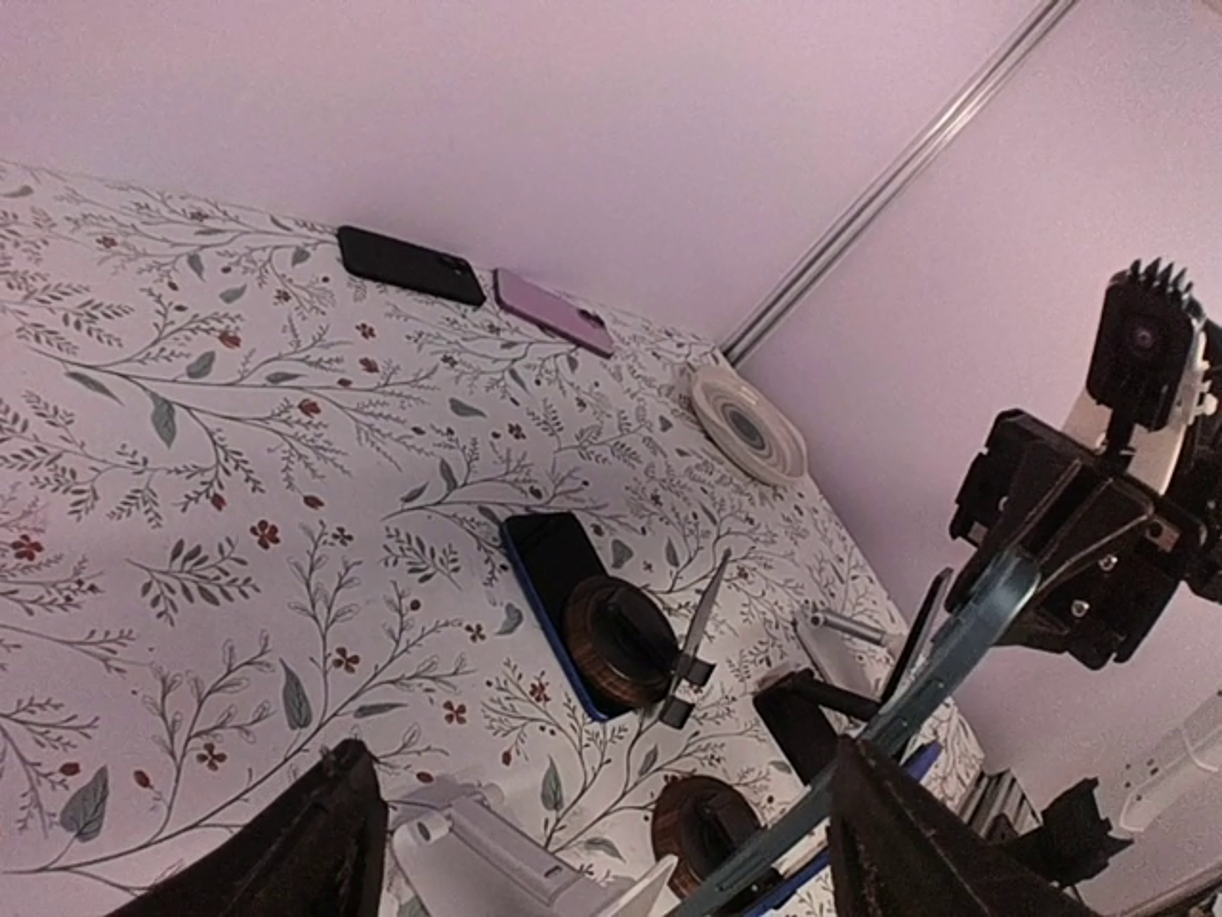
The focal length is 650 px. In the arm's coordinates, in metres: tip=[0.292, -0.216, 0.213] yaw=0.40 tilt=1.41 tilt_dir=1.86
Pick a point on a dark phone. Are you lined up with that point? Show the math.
Dark phone: pixel (548, 549)
Spot straight below the gripper: (294, 915)
Gap right in the image ≈ 0.093 m
Gap up in the image ≈ 0.258 m
Image right, in the arm's axes = (cos(yaw), sin(yaw)) = (cos(0.40), sin(0.40)) = (0.921, 0.389)
Image up, in the arm's axes = (-sin(yaw), cos(yaw)) = (-0.389, 0.921)
Move = gap right × image right + gap up × image up = 0.093 × (0.921, 0.389) + 0.258 × (-0.389, 0.921) = (-0.015, 0.274) m
Target = tip + move = (0.292, -0.216) + (-0.015, 0.274) = (0.277, 0.058) m
Length of the move = √((-0.015)² + 0.274²) = 0.274 m
Lined up (within 0.02 m)? 0.274 ≥ 0.02, so no
